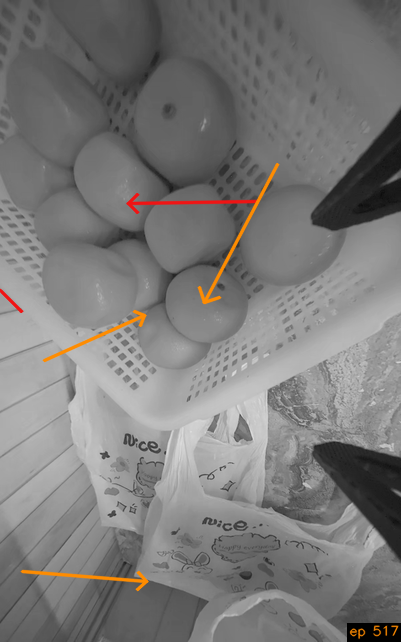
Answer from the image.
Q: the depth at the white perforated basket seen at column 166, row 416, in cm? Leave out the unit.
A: 21
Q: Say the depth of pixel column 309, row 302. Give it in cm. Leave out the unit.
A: 18
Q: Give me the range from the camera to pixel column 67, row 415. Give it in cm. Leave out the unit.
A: 44
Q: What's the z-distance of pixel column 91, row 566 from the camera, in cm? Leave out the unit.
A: 53
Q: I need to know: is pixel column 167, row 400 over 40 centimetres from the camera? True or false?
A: false
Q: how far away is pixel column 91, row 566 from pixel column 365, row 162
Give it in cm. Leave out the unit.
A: 80
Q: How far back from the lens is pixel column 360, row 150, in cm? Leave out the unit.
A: 16
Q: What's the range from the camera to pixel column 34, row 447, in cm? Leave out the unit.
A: 39
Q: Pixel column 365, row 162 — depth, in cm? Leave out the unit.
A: 7
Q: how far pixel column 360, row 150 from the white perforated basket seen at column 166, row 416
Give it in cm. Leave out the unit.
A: 25
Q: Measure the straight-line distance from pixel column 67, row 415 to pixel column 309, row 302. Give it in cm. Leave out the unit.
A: 45
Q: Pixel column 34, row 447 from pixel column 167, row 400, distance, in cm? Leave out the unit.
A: 32
